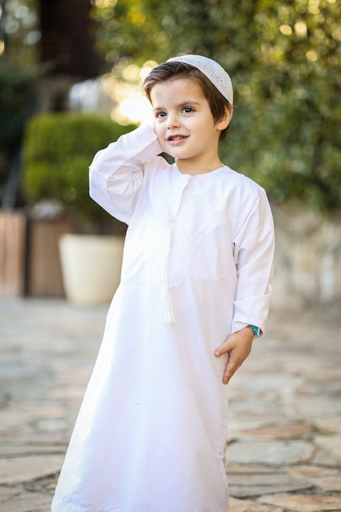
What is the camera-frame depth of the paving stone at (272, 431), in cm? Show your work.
Edges: (241, 435), (311, 425)
Physical span across the view ≈ 28.4 cm
Apparent span = √((311 − 241)² + (435 − 425)²) = 71 px
Focal length ≈ 710 px
Distance = focal length × physical span / apparent span = 710 × 28.4 / 71 = 284.0 cm
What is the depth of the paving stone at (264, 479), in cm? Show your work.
Edges: (228, 484), (312, 484)
Physical span across the view ≈ 27.3 cm
Apparent span = 312 − 228 = 84 px
Distance = focal length × physical span / apparent span = 710 × 27.3 / 84 = 230.8 cm
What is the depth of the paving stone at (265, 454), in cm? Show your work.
Edges: (226, 452), (314, 452)
Physical span across the view ≈ 32.3 cm
Apparent span = 314 − 226 = 88 px
Distance = focal length × physical span / apparent span = 710 × 32.3 / 88 = 260.6 cm
